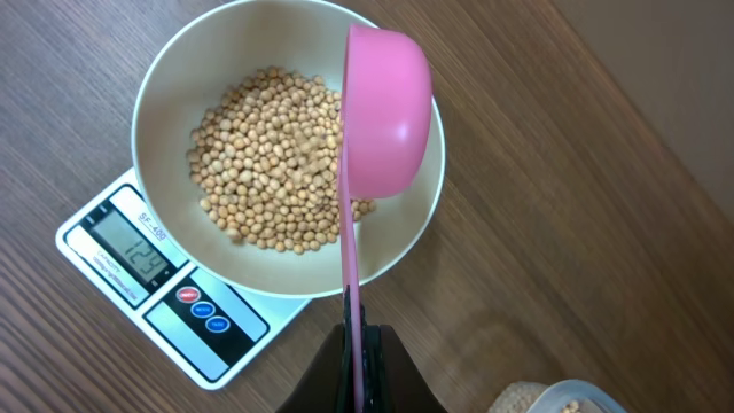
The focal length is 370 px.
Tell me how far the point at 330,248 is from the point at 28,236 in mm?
204

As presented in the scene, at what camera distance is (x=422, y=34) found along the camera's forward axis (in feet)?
1.133

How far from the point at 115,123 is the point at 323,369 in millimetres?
282

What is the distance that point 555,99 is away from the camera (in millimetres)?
377

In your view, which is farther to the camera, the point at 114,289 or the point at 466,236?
the point at 466,236

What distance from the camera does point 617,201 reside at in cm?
38.2

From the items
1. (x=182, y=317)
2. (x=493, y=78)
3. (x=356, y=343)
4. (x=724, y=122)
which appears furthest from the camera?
(x=724, y=122)

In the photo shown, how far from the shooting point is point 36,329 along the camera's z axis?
244 mm

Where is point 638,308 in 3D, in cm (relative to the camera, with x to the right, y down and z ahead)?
(27.9, 10.3, 37.3)

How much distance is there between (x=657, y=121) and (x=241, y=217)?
0.452 metres

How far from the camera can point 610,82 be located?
0.399m

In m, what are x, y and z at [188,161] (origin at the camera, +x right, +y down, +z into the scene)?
(-0.109, -0.028, 0.231)

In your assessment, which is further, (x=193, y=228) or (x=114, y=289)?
(x=114, y=289)

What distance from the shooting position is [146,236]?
250 millimetres

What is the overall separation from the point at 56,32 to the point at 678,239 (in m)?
0.600

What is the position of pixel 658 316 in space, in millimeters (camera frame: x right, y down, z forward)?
(305, 113, 379)

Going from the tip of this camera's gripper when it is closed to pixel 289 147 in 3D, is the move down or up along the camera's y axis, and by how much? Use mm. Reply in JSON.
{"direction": "up", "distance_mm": 72}

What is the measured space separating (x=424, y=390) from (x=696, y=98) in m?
0.550

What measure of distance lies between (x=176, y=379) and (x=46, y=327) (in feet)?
0.296

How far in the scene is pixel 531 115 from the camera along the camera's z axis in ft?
1.203

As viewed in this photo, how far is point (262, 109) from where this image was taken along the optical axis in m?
0.244

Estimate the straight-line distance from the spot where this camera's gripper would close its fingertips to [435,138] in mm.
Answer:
156

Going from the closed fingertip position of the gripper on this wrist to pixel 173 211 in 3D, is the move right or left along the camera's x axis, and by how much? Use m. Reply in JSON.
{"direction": "left", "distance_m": 0.101}

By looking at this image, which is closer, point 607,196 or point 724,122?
point 607,196

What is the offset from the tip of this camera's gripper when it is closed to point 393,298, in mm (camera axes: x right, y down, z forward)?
(26, 42, 214)

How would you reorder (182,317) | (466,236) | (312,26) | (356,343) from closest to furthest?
1. (356,343)
2. (312,26)
3. (182,317)
4. (466,236)

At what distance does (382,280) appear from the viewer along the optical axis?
0.308m
